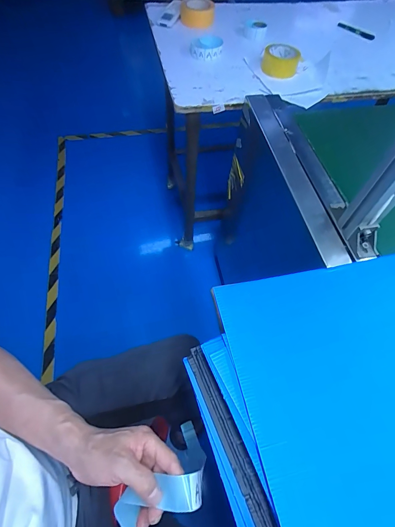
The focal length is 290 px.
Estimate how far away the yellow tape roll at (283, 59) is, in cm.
82.6
